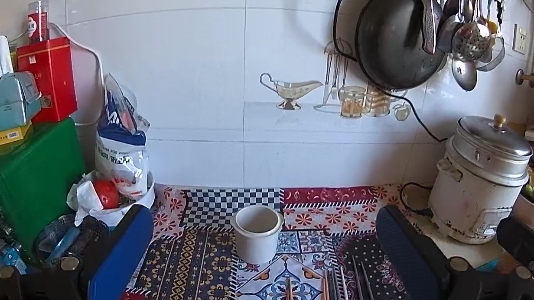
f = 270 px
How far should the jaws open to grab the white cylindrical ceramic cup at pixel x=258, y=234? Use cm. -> Approximately 8.5 centimetres
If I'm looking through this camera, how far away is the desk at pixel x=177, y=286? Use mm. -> Approximately 418 millimetres
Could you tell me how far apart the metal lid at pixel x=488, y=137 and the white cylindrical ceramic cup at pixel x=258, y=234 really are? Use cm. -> Approximately 52.9 centimetres
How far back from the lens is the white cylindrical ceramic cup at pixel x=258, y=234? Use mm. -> Approximately 449 millimetres
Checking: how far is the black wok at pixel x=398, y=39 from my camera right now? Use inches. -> Approximately 17.8 inches
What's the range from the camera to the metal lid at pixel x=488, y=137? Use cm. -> Approximately 43.1 centimetres
